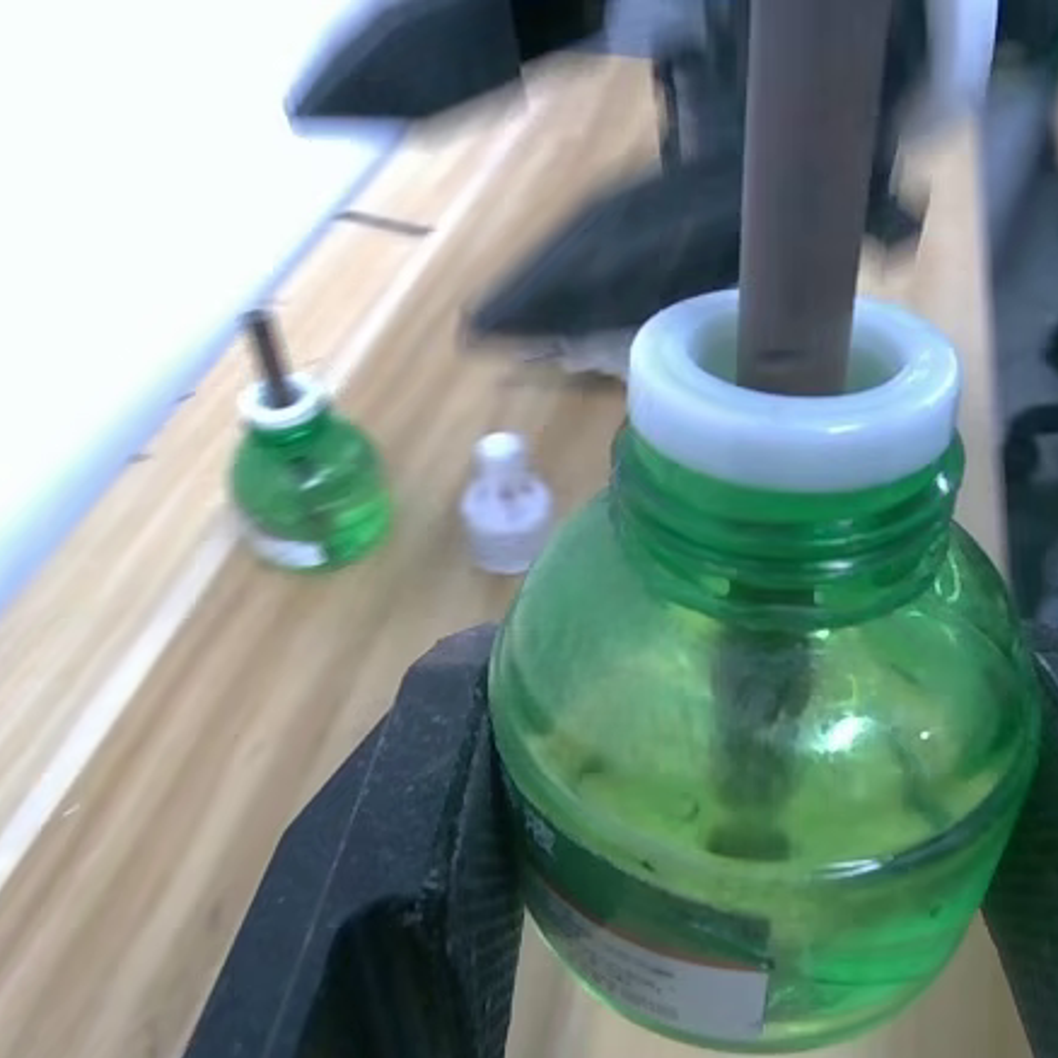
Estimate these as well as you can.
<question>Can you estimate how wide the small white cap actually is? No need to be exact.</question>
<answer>~1 inch.</answer>
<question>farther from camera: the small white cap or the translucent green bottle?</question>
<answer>The small white cap.</answer>
